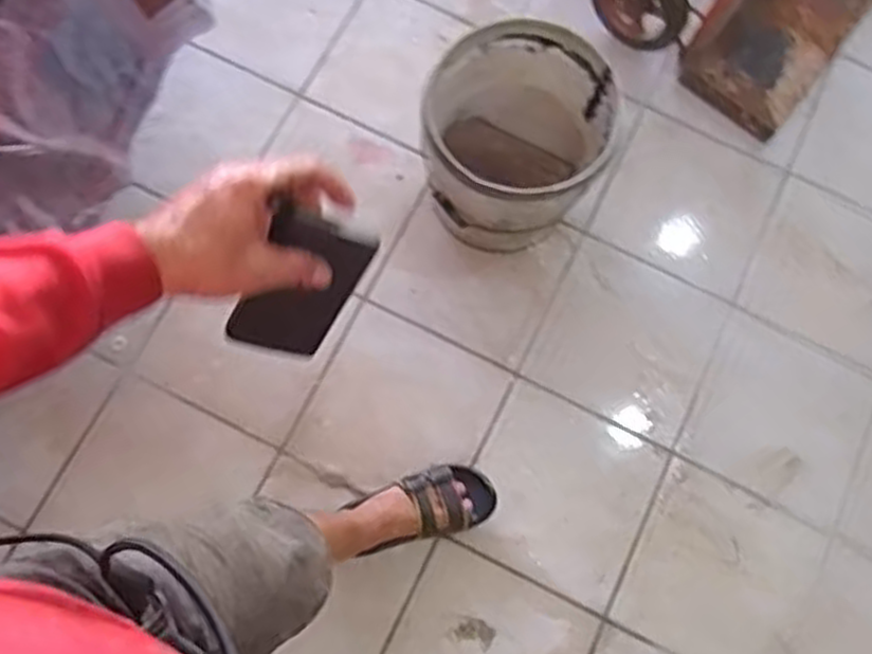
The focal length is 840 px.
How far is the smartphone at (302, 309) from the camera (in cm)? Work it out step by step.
Edges: (331, 218), (270, 351)
Actual size across the view ≈ 10.6 cm
Size in pixels = √((331 - 270)² + (351 - 218)²) = 146 px
Depth = focal length · actual size / size in pixels = 840 · 10.6 / 146 = 61.0 cm
